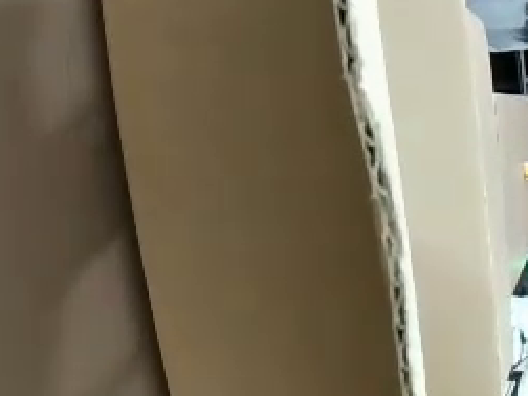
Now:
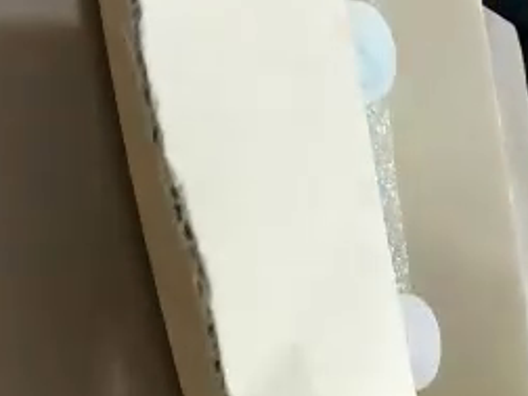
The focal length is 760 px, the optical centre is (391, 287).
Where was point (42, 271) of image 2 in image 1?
[18, 252]
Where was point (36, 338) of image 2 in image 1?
[9, 322]
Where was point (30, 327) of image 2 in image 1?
[3, 310]
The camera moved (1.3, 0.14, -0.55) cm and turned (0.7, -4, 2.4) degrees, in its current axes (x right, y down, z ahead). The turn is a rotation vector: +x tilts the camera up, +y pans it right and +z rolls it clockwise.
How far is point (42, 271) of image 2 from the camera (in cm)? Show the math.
Match in image 1: (18, 252)
Lens distortion: too large to triangulate
Estimated depth ≈ 23.3 cm
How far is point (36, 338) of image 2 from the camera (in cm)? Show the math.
Match in image 1: (9, 322)
Lens distortion: too large to triangulate
Estimated depth ≈ 22.8 cm
